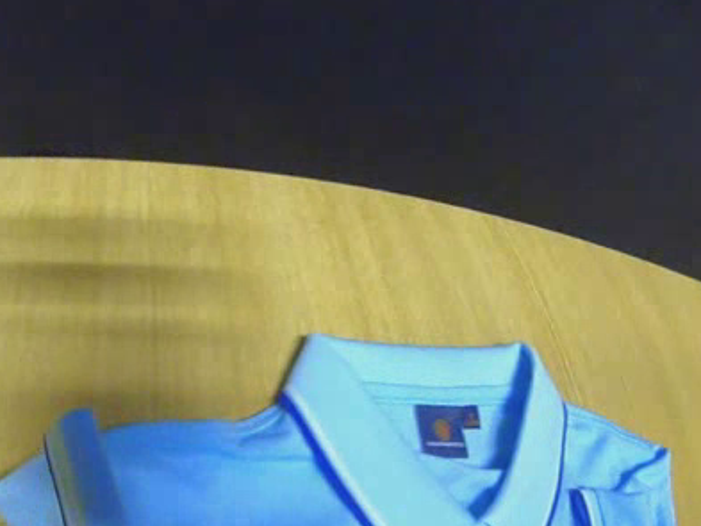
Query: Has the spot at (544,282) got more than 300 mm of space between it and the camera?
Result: yes
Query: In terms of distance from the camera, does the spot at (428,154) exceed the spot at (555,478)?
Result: yes
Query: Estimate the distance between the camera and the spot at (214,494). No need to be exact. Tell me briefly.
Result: Somewhere near 207 mm.
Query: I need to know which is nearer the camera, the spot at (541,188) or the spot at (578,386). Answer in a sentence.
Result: The spot at (578,386) is nearer.
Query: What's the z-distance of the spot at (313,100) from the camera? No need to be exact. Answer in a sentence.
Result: Its depth is about 328 mm.
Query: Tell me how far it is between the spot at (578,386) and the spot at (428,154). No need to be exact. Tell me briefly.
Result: Around 192 mm.
